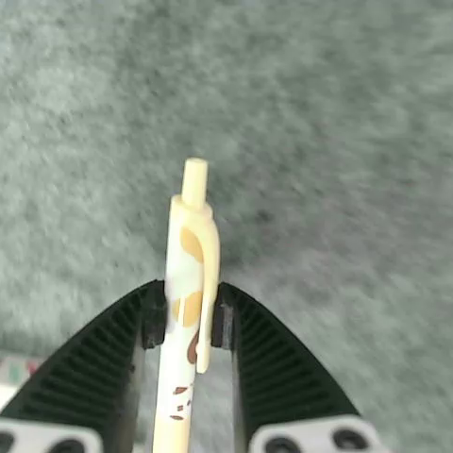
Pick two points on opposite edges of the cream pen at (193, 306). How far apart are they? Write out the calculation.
True size ≈ 1.3 cm
Edges: (167, 304), (213, 308)
Size in pixels = √((213 - 167)² + (308 - 304)²) = 46 px
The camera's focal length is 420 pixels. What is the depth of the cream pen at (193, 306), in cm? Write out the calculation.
Depth = focal length · true size / size in pixels = 420 · 1.3 / 46 = 11.9 cm
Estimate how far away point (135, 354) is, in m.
0.099
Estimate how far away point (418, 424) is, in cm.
15.3
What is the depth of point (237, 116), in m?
0.111
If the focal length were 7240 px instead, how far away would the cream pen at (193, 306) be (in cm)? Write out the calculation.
Depth = focal length · true size / size in pixels = 7240 · 1.3 / 46 = 204.6 cm
